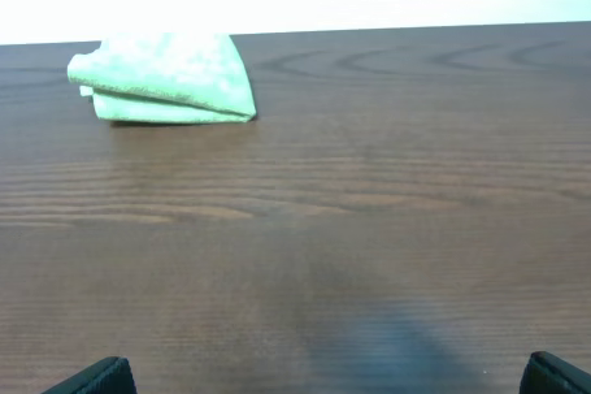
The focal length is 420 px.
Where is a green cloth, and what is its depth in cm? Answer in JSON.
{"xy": [168, 77], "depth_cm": 37.9}
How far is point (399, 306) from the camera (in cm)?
26.3
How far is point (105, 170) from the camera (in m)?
0.365
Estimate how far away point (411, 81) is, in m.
0.466
